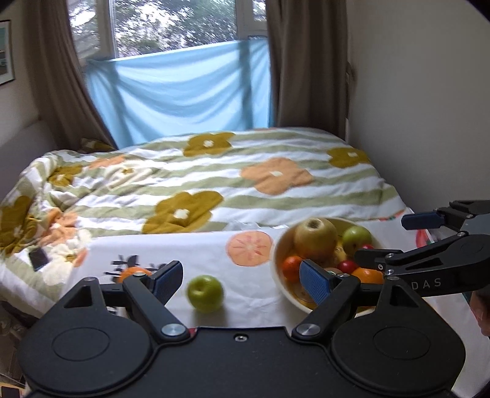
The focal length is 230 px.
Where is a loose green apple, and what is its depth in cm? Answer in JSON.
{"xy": [204, 292], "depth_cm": 28.3}
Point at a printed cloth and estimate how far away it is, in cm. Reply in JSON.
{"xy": [184, 248], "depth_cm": 40.6}
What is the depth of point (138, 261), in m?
0.383
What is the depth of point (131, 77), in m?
1.256
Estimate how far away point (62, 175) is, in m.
0.986
